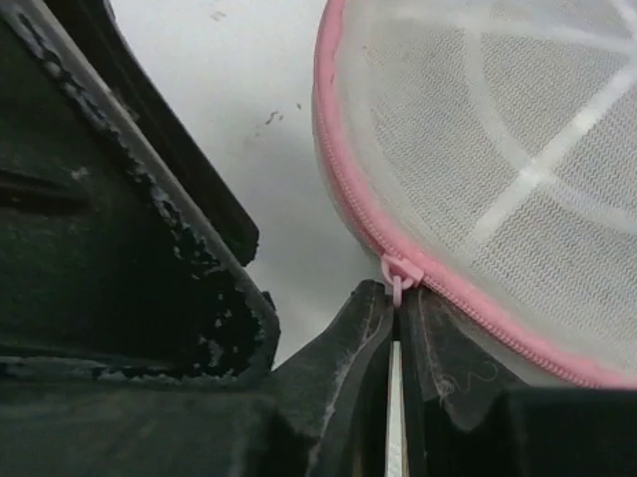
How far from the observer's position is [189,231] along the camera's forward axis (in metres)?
0.08

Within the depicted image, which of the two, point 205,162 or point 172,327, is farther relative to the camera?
point 205,162

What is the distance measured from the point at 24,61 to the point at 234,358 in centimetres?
4.6

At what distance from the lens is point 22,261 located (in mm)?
79

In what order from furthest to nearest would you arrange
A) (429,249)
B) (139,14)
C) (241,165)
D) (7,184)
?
1. (139,14)
2. (241,165)
3. (429,249)
4. (7,184)

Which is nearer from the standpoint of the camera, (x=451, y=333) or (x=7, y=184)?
(x=7, y=184)

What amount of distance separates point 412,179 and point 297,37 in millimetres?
218

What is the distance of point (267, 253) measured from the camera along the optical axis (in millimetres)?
302

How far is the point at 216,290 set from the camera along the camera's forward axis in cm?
8.6

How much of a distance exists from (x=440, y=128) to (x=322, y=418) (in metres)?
0.10

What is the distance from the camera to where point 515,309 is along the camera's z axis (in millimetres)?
137

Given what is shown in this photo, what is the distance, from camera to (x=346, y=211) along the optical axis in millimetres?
150

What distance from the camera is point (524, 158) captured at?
0.15 meters

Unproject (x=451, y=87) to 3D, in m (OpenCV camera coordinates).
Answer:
(0.035, -0.040, 0.152)

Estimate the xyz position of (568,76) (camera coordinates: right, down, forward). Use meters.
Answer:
(0.067, -0.044, 0.151)

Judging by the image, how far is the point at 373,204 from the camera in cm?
14.4

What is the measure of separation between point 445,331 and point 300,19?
0.28 metres

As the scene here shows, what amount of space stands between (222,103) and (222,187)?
17.1cm

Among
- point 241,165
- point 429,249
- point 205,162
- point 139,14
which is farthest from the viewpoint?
point 139,14

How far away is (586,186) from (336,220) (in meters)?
0.16

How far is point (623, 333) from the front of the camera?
13.6 cm

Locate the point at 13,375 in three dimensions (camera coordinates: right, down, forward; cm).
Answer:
(-3.7, 1.7, 8.0)
